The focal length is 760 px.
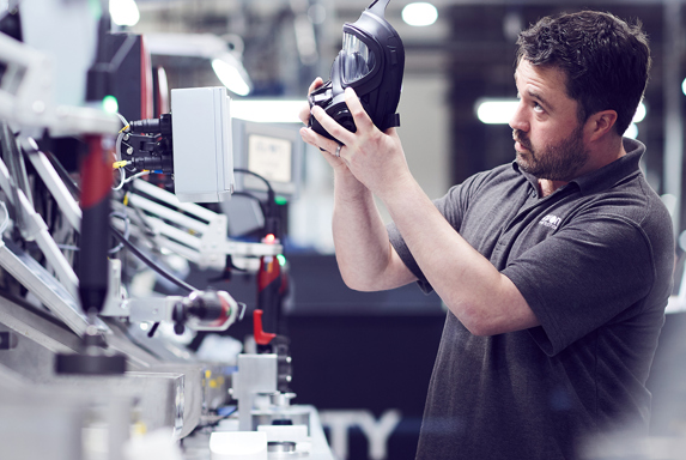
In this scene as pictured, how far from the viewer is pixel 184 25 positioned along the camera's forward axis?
8.14 metres

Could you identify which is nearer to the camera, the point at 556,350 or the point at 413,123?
the point at 556,350

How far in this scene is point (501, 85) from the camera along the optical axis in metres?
9.01

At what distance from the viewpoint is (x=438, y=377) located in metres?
1.50

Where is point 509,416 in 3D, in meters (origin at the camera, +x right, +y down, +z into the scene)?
(0.29, 0.33, 1.35)

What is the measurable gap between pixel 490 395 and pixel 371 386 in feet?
5.70

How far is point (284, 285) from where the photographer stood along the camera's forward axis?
5.93 feet

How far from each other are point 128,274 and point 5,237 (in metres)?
0.64

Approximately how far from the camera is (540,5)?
7.86 metres

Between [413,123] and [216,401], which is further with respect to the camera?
[413,123]

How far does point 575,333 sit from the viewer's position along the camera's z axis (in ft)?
4.10

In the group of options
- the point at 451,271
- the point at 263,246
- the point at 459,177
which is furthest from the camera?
the point at 459,177

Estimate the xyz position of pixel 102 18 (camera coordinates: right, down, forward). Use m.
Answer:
(-0.30, -0.27, 0.96)

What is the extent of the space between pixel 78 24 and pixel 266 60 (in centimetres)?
679

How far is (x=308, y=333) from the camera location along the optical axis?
3089 millimetres

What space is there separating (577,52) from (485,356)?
0.58m

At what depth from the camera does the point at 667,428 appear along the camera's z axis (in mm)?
1359

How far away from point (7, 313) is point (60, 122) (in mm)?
702

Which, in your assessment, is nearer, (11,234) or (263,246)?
(11,234)

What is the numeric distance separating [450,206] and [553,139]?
0.35 metres

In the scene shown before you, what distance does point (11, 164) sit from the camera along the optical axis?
1.31 metres

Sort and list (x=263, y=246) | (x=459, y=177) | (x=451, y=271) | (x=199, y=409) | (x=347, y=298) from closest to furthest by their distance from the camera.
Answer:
(x=451, y=271), (x=199, y=409), (x=263, y=246), (x=347, y=298), (x=459, y=177)

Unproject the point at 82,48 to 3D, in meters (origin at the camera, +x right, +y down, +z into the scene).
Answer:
(-0.40, -0.28, 1.15)
